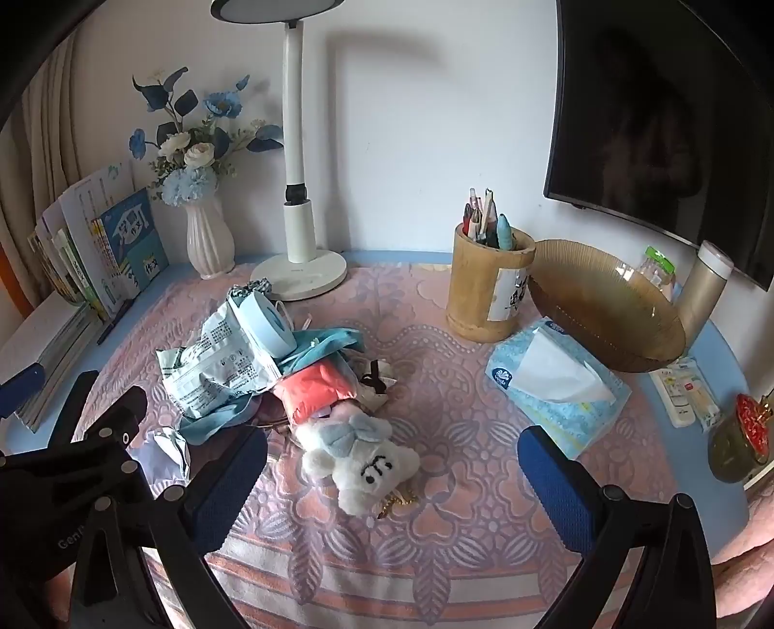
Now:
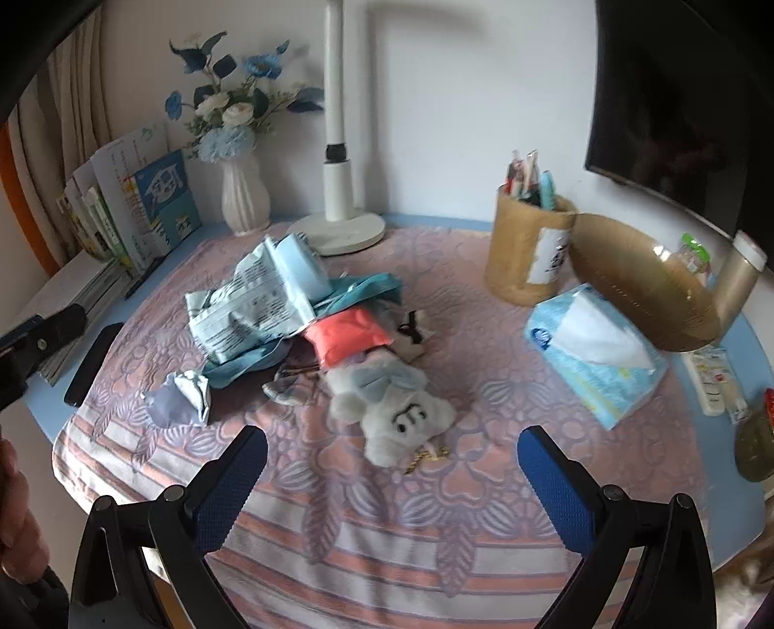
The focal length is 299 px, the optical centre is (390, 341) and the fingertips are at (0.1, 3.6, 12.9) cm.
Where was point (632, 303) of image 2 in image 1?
[592, 334]
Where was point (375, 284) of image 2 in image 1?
[336, 341]
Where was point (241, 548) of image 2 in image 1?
[235, 594]
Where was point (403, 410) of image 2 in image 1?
[370, 463]
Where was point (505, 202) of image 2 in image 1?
[462, 245]
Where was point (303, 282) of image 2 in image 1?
[267, 341]
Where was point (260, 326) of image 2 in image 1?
[230, 385]
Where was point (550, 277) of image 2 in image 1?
[509, 313]
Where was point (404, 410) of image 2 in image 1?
[371, 462]
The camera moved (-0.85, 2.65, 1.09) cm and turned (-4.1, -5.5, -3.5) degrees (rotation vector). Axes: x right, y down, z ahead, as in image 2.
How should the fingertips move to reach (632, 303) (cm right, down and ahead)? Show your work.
In image 1: (592, 334)
Lens distortion: too large to triangulate
Estimated depth ~ 21.4 cm
Right of the camera ~ 23.1 cm
Down from the camera ~ -3.6 cm
From the fingertips = (right, down, depth) - fingertips = (23.1, -3.6, 21.4) - (0.1, 3.6, 12.9) = (23.0, -7.2, 8.5) cm
Would closing now pinch that exact spot? no
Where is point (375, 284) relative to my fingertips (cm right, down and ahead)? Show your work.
In image 1: (336, 341)
Lens distortion: small
Without the rotation = (336, 341) rotated by (4.1, 5.5, 3.5) degrees = (366, 317)
Shift in y = 317 - 284 = 33 px
Pixels from centre = 317 - 341 = -24 px
Depth = (focal length * move down - pixels from centre * move ahead) / shift = (299 * 2.65 - (-24) * 1.09) / 33 = (792.35 - (-26.16)) / 33 = 818.51 / 33 = 24.8 cm
Right of the camera = (x - centre x) * depth / focal length = (375 - 390) * 24.8 / 299 = -1.2 cm
Down from the camera = (y - centre y) * depth / focal length = (284 - 341) * 24.8 / 299 = -4.7 cm
From the fingertips = (right, down, depth) - fingertips = (-1.2, -4.7, 24.8) - (0.1, 3.6, 12.9) = (-1.3, -8.3, 11.9) cm
Would closing now pinch that exact spot? no
